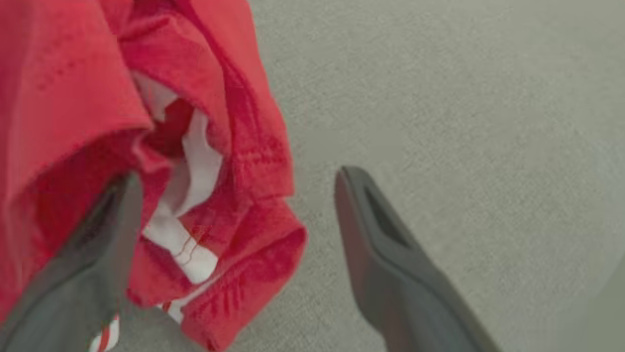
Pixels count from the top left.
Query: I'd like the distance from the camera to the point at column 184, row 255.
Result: Depth: 0.143 meters.
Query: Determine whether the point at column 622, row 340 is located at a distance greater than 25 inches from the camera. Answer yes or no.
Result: Yes
